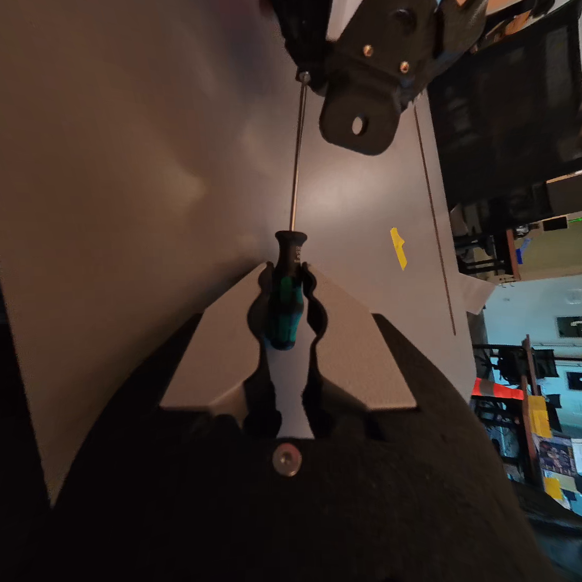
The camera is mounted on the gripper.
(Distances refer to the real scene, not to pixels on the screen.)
spatial distance the spot at pixel 432,113 to the spot at pixel 389,417 - 112.6 centimetres
the spot at pixel 19,549 vs the spot at pixel 432,113 nearer - the spot at pixel 19,549
closer to viewer the spot at pixel 97,313 vs the spot at pixel 389,417 - the spot at pixel 389,417
shallower of the spot at pixel 6,257 and the spot at pixel 470,369 - the spot at pixel 6,257
